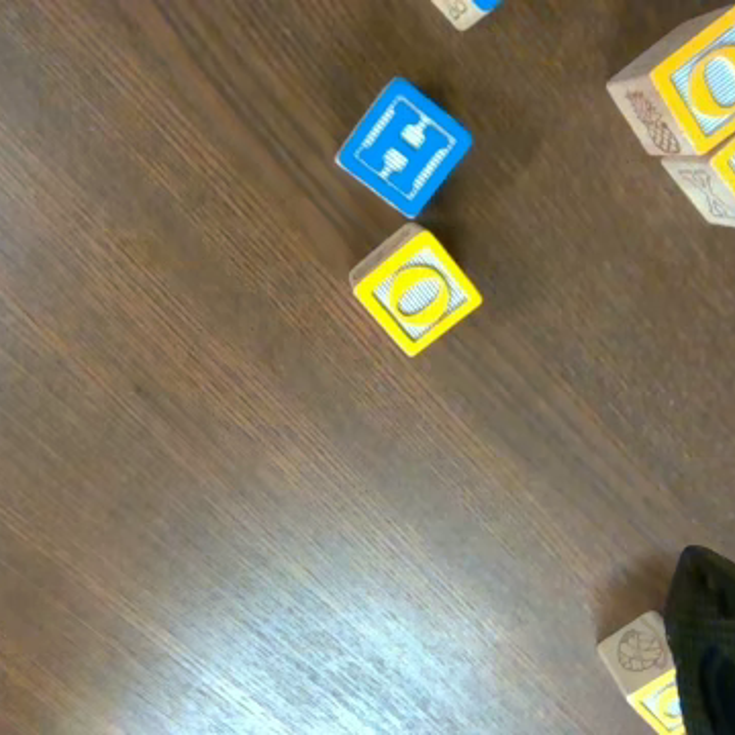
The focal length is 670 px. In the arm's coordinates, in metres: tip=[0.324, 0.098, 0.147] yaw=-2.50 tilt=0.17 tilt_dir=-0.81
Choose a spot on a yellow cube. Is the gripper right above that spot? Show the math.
Yellow cube: at (415, 292)
Going straight down, the gripper lands at: (308, 340)
Error right in the image ~ 0.034 m
Error up in the image ~ 0.023 m
Image right, in the arm's axes = (cos(yaw), sin(yaw)) = (cos(-2.50), sin(-2.50)) = (-0.801, -0.598)
Image up, in the arm's axes = (-sin(yaw), cos(yaw)) = (0.598, -0.801)
Move = error right * image right + error up * image up = 0.034 * (-0.801, -0.598) + 0.023 * (0.598, -0.801) = (-0.013, -0.039) m
New position = tip + move = (0.324, 0.098) + (-0.013, -0.039) = (0.311, 0.059) m
Distance to move = sqrt((-0.013)**2 + (-0.039)**2) = 0.041 m
Lined up (within 0.02 m)? 0.041 >= 0.02, so no
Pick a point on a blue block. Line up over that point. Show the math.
Blue block: at (407, 145)
Going straight down, the gripper lands at: (308, 340)
Error right in the image ~ 0.028 m
Error up in the image ~ 0.068 m
Image right, in the arm's axes = (cos(yaw), sin(yaw)) = (cos(-2.50), sin(-2.50)) = (-0.801, -0.598)
Image up, in the arm's axes = (-sin(yaw), cos(yaw)) = (0.598, -0.801)
Move = error right * image right + error up * image up = 0.028 * (-0.801, -0.598) + 0.068 * (0.598, -0.801) = (0.018, -0.071) m
New position = tip + move = (0.324, 0.098) + (0.018, -0.071) = (0.342, 0.027) m
Distance to move = sqrt(0.018**2 + (-0.071)**2) = 0.073 m
Lined up already (within 0.02 m)? 0.073 >= 0.02, so no
